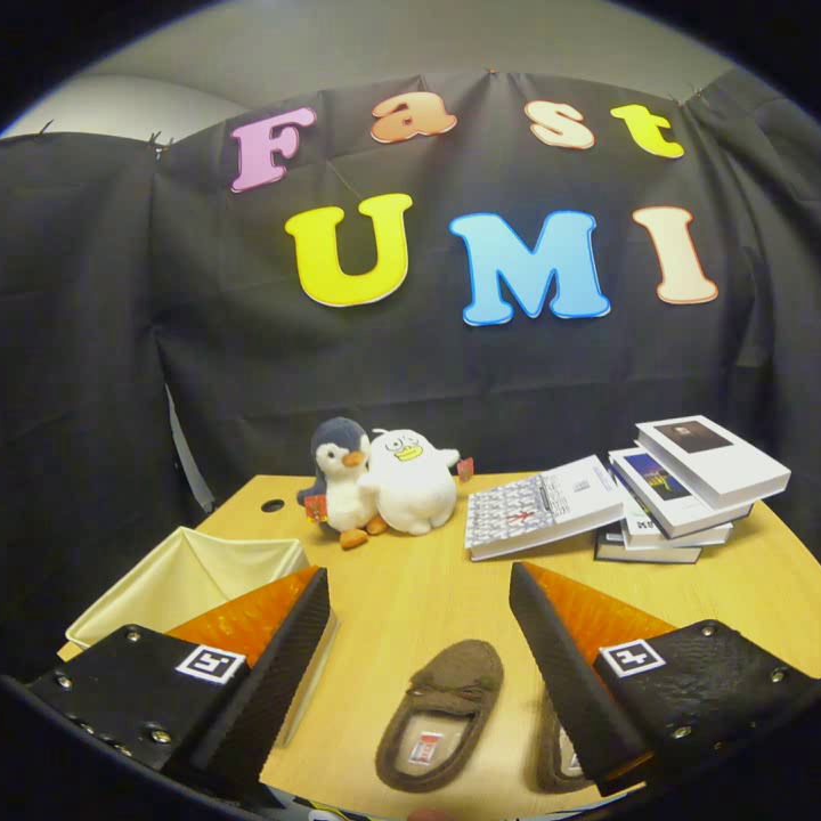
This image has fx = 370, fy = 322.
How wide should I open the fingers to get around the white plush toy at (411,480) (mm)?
157 mm
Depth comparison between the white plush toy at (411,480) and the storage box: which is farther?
the white plush toy
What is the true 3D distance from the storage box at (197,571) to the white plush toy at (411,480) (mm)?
355 mm
